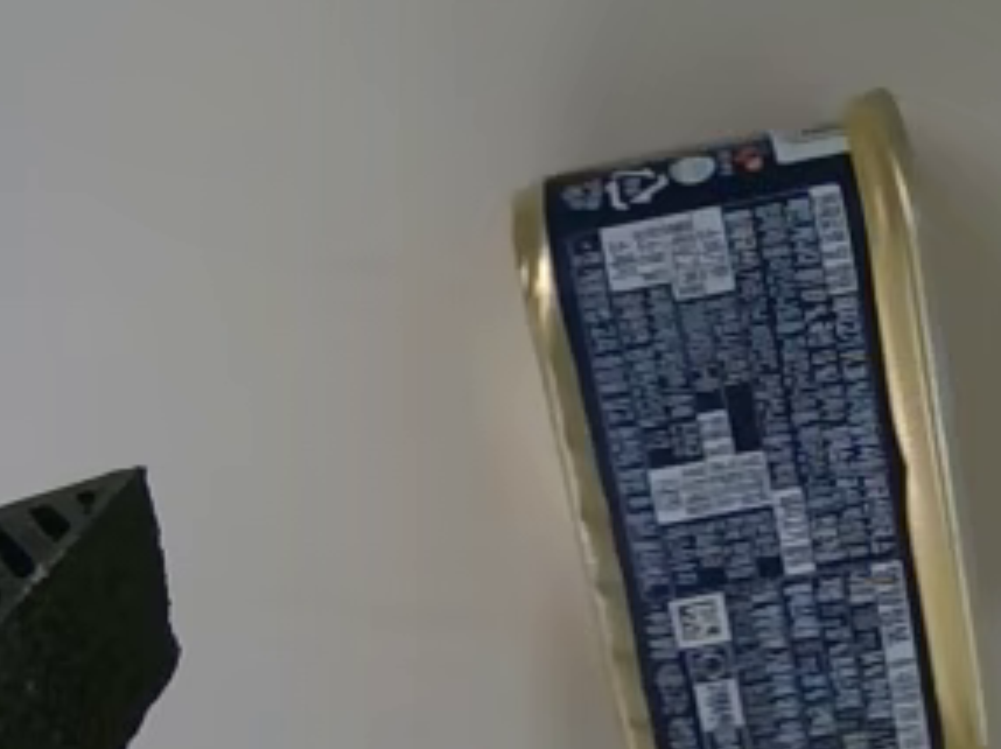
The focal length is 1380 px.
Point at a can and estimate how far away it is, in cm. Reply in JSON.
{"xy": [722, 295], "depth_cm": 16.8}
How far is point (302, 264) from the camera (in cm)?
21.3
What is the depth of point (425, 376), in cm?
21.9
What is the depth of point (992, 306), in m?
0.22
